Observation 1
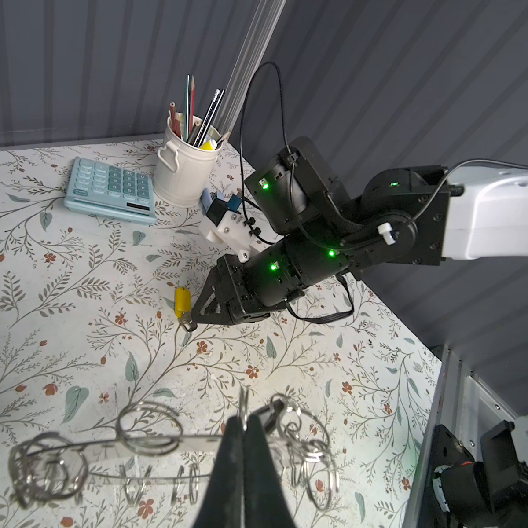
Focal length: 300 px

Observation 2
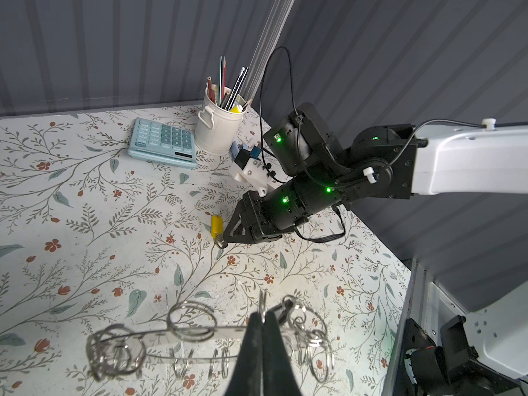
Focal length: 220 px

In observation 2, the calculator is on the left.
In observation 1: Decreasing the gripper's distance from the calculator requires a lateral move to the left.
